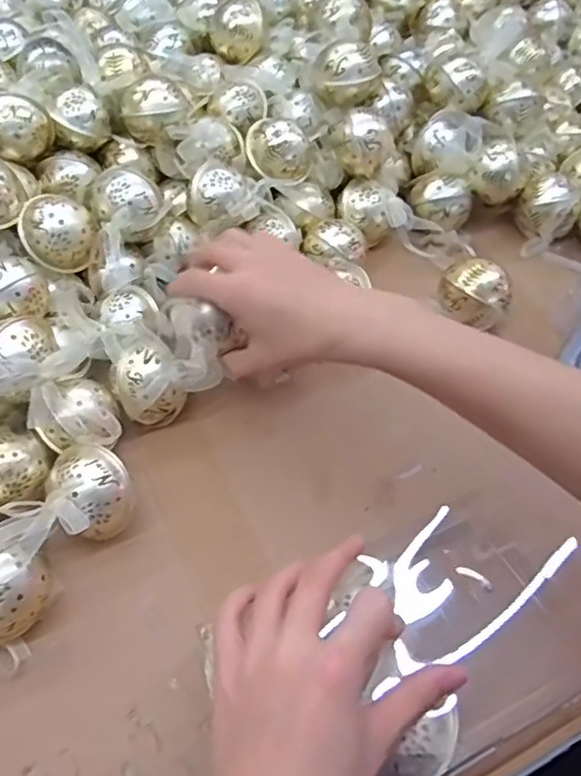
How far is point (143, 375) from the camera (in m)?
0.42
